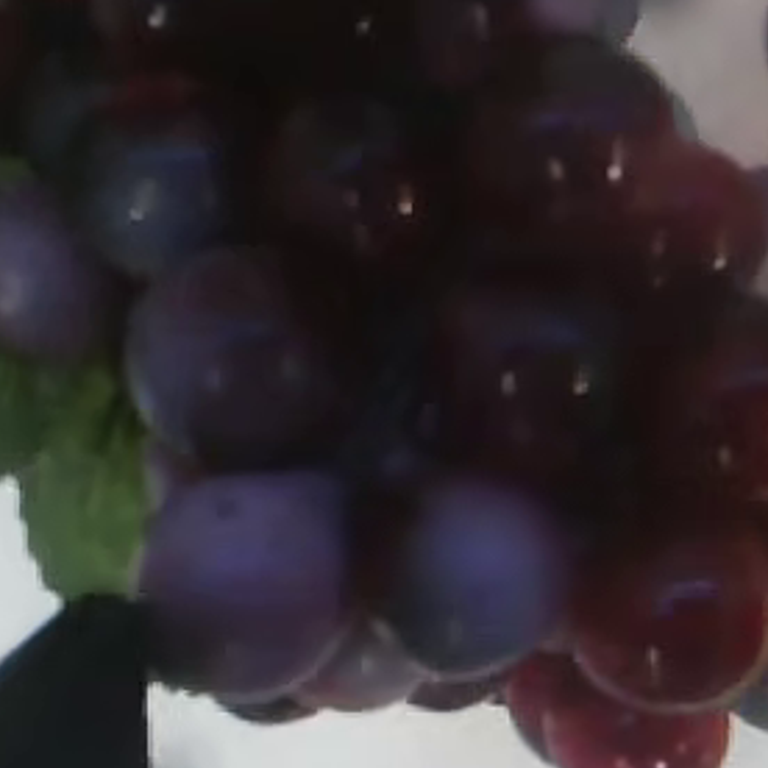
the grape at column 246, row 552 observed depth:
0.11 m
